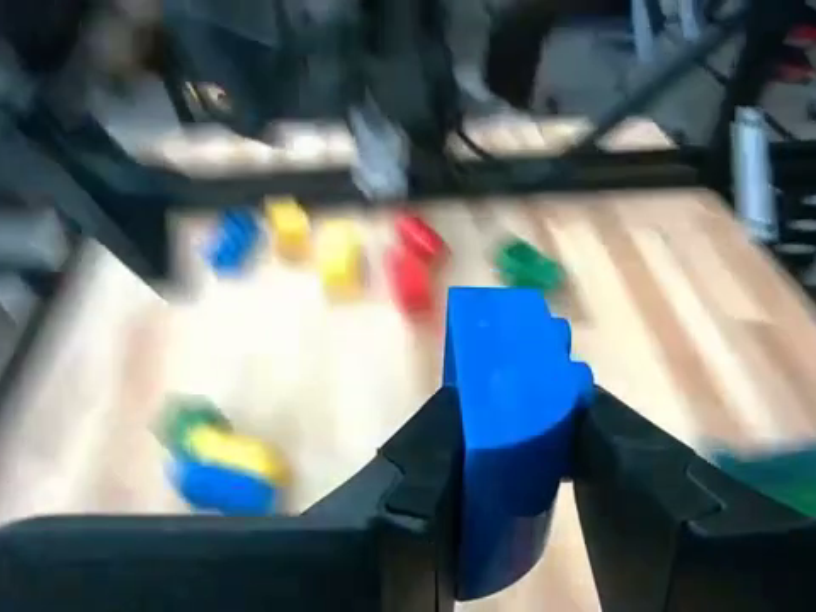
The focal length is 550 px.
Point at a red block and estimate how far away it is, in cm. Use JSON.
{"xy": [407, 269], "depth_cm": 52.2}
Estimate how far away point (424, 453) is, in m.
0.073
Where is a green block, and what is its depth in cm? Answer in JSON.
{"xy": [527, 269], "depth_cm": 53.9}
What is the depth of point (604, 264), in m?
0.581
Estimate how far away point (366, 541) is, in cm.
3.4
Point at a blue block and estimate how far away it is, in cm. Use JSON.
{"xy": [218, 490], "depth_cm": 35.7}
